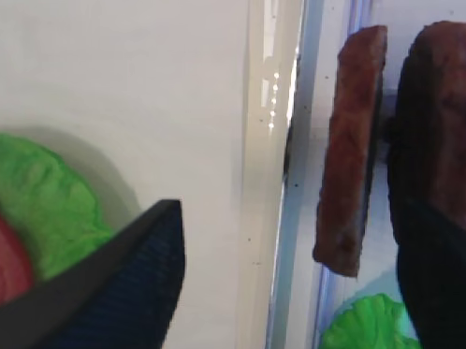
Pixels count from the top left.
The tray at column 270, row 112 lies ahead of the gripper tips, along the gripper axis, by 0.104 meters.
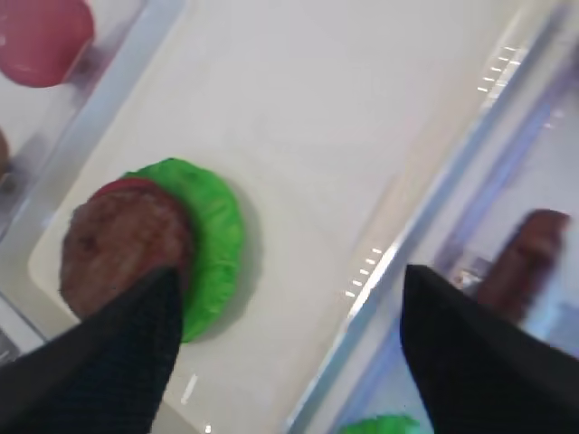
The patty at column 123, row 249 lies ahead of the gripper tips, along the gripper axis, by 0.136 meters.
